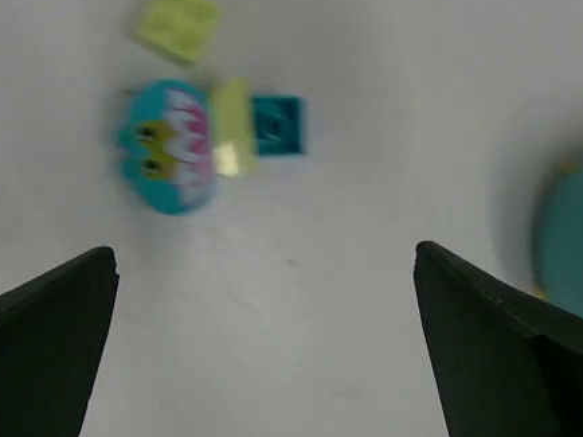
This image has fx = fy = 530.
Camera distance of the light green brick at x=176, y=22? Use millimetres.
About 253 mm.
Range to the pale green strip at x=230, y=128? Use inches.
Roughly 10.1 in from the viewpoint.
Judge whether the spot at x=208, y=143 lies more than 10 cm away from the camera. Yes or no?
yes
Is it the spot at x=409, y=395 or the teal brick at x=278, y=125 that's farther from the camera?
I'd go with the spot at x=409, y=395.
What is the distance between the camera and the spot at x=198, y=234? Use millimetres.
Approximately 285 mm.
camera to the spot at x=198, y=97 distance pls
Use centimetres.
Around 24.9 cm.
